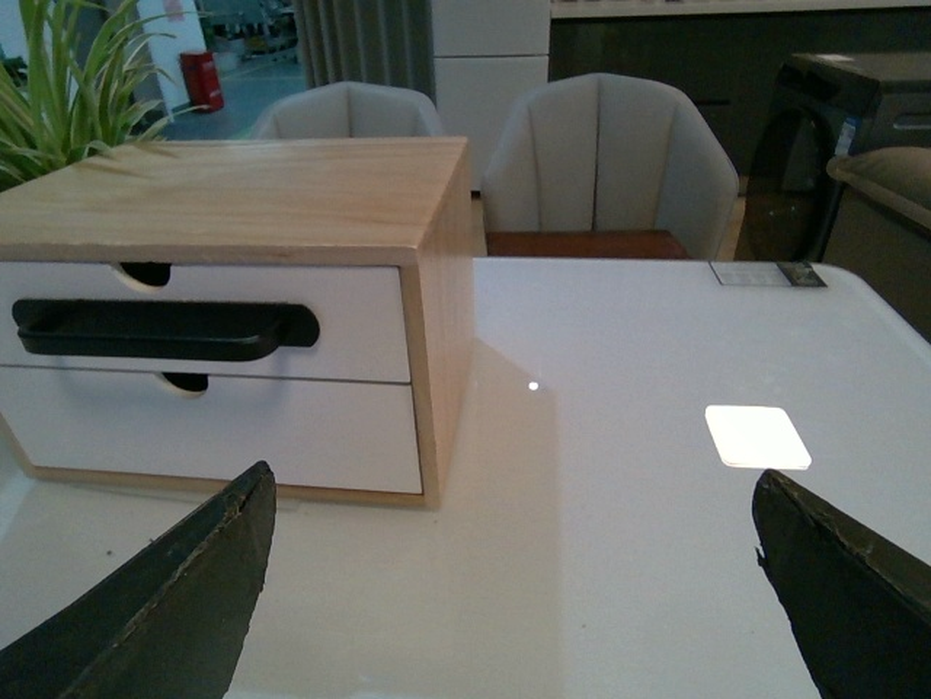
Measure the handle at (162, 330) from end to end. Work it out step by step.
True size ≈ 18.7 cm
Opposite edges: (19, 328), (318, 333)
Size in pixels = sqrt((318 - 19)^2 + (333 - 328)^2) = 299 px
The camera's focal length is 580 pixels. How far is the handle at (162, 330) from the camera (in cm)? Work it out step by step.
Depth = focal length * true size / size in pixels = 580 * 18.7 / 299 = 36.3 cm
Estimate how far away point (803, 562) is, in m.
0.09
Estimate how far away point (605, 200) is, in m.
1.21
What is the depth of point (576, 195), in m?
1.20
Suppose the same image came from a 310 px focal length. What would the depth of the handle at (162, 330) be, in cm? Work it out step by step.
Depth = focal length * true size / size in pixels = 310 * 18.7 / 299 = 19.4 cm
